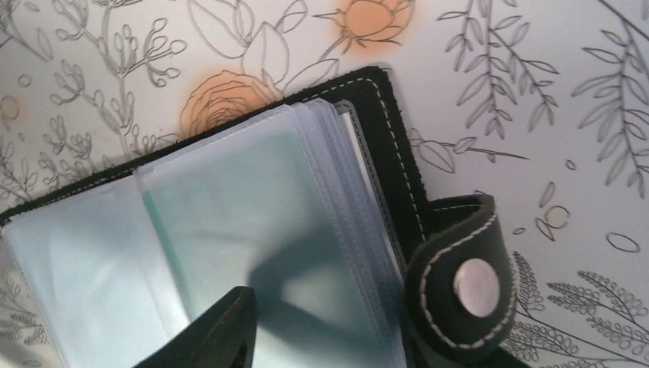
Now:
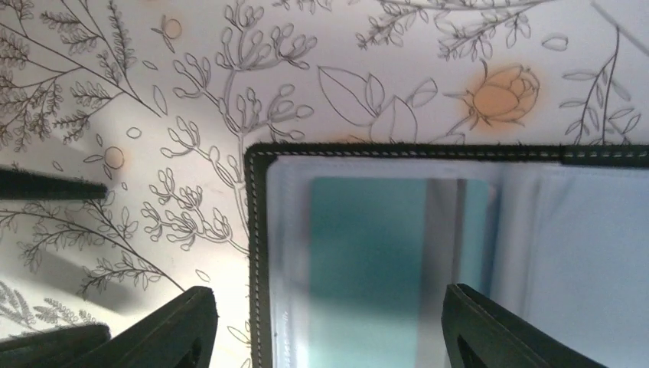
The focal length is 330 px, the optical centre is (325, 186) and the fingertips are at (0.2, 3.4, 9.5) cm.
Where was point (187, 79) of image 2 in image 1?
[67, 19]
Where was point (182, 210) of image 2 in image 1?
[75, 159]
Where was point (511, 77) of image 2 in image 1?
out of view
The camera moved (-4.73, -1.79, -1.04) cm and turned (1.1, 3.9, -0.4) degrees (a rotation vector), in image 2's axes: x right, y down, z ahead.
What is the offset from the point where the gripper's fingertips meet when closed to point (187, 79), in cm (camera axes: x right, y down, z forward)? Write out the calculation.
In image 1: (67, 19)
Lens distortion: small
With the camera's turn undone = (67, 19) rotated by (-1.1, -3.9, 0.4) degrees = (33, 16)
Shift in x = 33 - 187 = -154 px
Pixels from centre = 33 - 325 = -292 px
Depth = (focal length × move right - pixels from centre × move ahead) / shift = (330 × (-4.73) - (-292) × (-1.04)) / (-154) = (-1560.9 - 303.68) / (-154) = -1864.58 / (-154) = 12.1 cm
Right of the camera = (x - centre x) × depth / focal length = (187 - 325) × 12.1 / 330 = -5.1 cm
Down from the camera = (y - centre y) × depth / focal length = (79 - 186) × 12.1 / 330 = -3.9 cm
Offset = (right, down, depth) - fingertips = (-5.1, -3.9, 12.1) - (0.2, 3.4, 9.5) = (-5.3, -7.3, 2.6) cm
Between the fingers? no
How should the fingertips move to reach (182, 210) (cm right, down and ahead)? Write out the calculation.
In image 1: (75, 159)
Lens distortion: small
With the camera's turn undone = (75, 159) rotated by (-1.1, -3.9, 0.4) degrees = (38, 162)
Shift in x = 38 - 182 = -144 px
Pixels from centre = 38 - 325 = -287 px
Depth = (focal length × move right - pixels from centre × move ahead) / shift = (330 × (-4.73) - (-287) × (-1.04)) / (-144) = (-1560.9 - 298.48) / (-144) = -1859.38 / (-144) = 12.9 cm
Right of the camera = (x - centre x) × depth / focal length = (182 - 325) × 12.9 / 330 = -5.6 cm
Down from the camera = (y - centre y) × depth / focal length = (210 - 186) × 12.9 / 330 = 0.9 cm
Offset = (right, down, depth) - fingertips = (-5.6, 0.9, 12.9) - (0.2, 3.4, 9.5) = (-5.8, -2.5, 3.4) cm
Between the fingers? no
